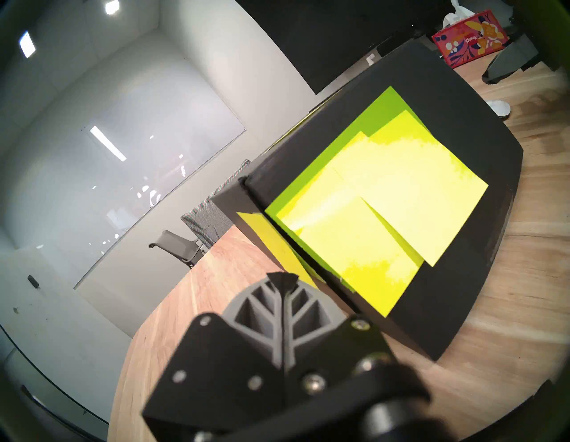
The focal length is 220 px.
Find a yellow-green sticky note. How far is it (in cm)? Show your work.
Location: (408, 177)
Opposite edges: (369, 137), (461, 227)
Span in pixels = sqrt((461 - 369)**2 + (227 - 137)**2) = 129 px
Real span ~ 7.5 cm
Distance from the camera = focal length * real span / span in pixels = 220 * 7.5 / 129 = 12.8 cm
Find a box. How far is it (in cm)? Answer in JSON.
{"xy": [432, 309], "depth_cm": 11.1}
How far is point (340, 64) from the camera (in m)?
1.164
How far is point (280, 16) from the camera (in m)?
1.136
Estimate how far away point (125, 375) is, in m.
0.444
